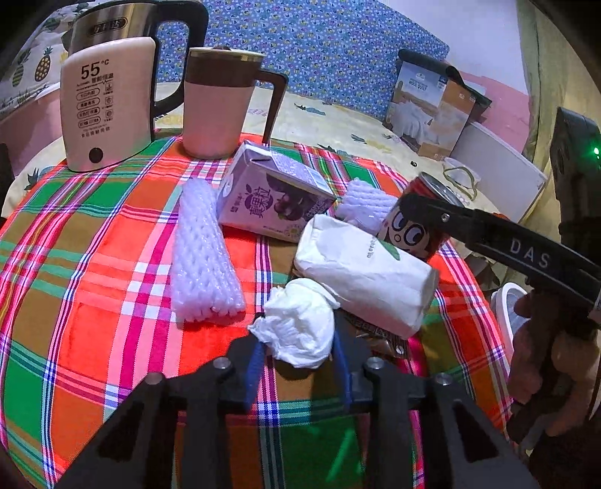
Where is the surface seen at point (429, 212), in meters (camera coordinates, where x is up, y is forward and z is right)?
(0.028, 0.118, 0.078)

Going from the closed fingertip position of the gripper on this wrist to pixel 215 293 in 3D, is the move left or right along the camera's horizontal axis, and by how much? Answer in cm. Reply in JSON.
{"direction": "left", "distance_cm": 3.9}

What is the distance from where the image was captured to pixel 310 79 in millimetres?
990

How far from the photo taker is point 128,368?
86 millimetres

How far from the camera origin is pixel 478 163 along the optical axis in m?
0.916

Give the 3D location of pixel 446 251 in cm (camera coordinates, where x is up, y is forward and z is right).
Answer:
(1.0, 24.3, 18.2)

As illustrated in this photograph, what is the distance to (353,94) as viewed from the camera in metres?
1.087

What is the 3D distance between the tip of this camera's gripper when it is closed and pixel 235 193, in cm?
8.3

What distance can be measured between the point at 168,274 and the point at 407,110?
138.6 cm

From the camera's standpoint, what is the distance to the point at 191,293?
0.326 feet

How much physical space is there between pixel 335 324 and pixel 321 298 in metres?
0.014

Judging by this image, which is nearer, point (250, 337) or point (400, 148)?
point (250, 337)

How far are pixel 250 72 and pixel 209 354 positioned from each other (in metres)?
0.252

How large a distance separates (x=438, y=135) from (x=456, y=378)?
4.174ft

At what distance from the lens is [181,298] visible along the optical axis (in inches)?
3.86

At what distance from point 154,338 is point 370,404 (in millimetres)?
107

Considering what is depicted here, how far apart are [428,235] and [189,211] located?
15.5cm

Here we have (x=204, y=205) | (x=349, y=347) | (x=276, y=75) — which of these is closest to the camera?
(x=349, y=347)

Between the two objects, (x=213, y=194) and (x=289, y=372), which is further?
(x=213, y=194)

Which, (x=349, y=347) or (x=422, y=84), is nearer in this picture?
(x=349, y=347)

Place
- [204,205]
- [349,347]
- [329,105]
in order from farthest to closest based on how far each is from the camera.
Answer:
[329,105] → [204,205] → [349,347]

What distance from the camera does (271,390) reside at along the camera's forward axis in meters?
0.104

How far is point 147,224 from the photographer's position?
0.490ft

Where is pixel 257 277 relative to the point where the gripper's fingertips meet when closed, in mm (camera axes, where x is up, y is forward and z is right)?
(23, 15, -25)

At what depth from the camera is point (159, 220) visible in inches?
6.14

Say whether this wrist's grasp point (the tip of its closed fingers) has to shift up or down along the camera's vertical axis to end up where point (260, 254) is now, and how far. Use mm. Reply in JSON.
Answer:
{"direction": "up", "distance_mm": 38}

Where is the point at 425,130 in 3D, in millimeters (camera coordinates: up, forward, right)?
(661, 922, 656)
